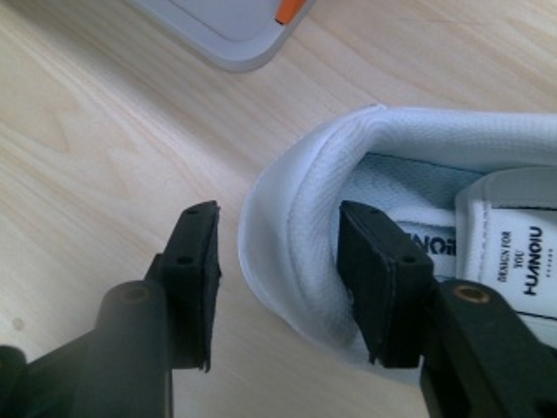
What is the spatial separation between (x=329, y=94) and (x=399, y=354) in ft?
0.477

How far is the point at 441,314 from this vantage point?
70 mm

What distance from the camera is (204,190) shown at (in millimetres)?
189

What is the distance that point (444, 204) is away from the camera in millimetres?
152

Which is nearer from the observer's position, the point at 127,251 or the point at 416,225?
the point at 416,225

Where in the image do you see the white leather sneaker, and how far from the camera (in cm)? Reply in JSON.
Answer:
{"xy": [434, 201], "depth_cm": 15.2}

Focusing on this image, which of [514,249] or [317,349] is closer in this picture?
[514,249]

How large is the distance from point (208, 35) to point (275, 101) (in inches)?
1.85

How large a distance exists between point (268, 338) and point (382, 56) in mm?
153

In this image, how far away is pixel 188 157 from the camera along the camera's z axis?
0.190 metres

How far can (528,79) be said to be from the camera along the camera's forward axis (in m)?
0.199

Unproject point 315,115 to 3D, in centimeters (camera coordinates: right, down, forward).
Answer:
(1.8, -4.7, 19.4)

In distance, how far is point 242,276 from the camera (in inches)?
7.34

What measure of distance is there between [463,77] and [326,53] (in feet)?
0.229

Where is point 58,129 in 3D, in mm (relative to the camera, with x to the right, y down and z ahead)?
(-117, -42, 190)

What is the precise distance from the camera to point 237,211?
0.189m

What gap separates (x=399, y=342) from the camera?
7.8 cm

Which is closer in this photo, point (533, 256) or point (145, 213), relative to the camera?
point (533, 256)
